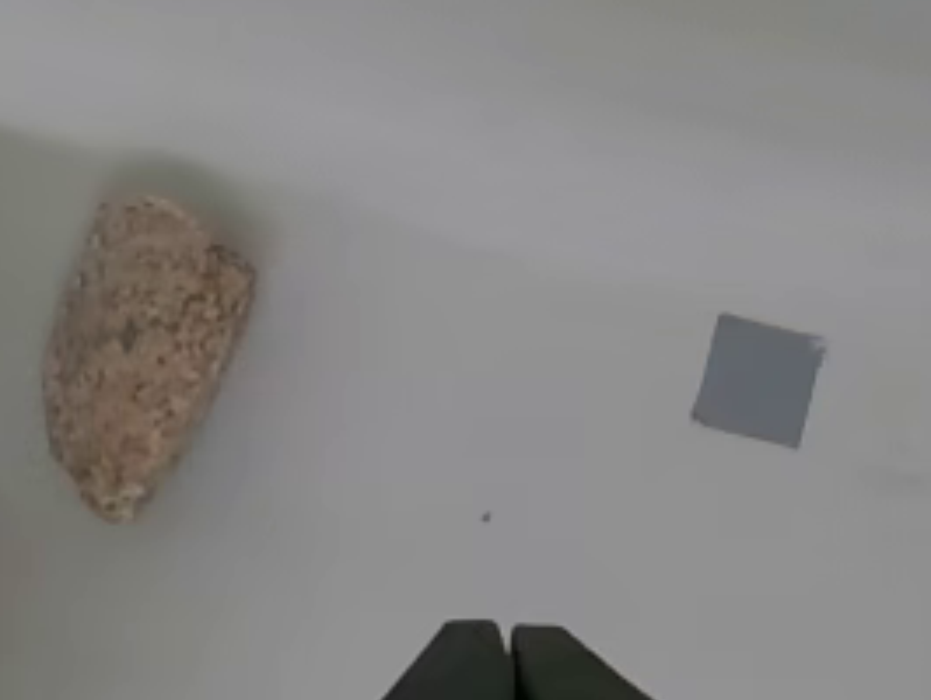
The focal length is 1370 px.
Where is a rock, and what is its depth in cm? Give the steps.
Position in the image: (155, 306)
Edges: (81, 486), (191, 217)
Size in pixels = sqrt((191 - 81)^2 + (486 - 217)^2) = 291 px
True size: about 6.4 cm
Distance from the camera = focal length * true size / size in pixels = 1370 * 6.4 / 291 = 30.1 cm
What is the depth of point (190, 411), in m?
0.300
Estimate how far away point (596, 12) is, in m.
0.318
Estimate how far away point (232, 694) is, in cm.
30.9
